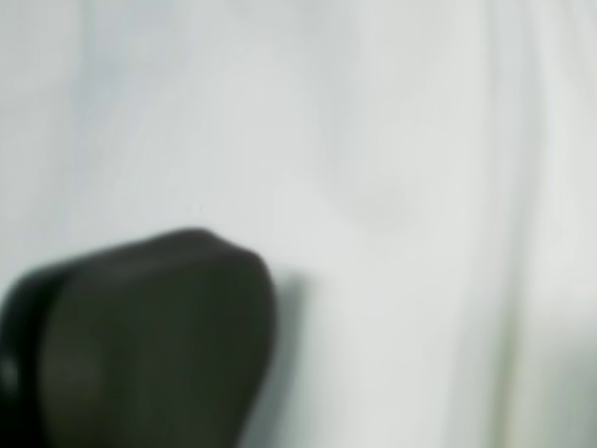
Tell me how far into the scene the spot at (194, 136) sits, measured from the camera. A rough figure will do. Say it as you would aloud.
Eighteen centimetres
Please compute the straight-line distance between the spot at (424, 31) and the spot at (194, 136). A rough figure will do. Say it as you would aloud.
Five centimetres
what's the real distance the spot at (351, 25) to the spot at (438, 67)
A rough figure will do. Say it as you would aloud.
Two centimetres
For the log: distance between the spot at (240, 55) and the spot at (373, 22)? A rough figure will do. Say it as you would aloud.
Three centimetres
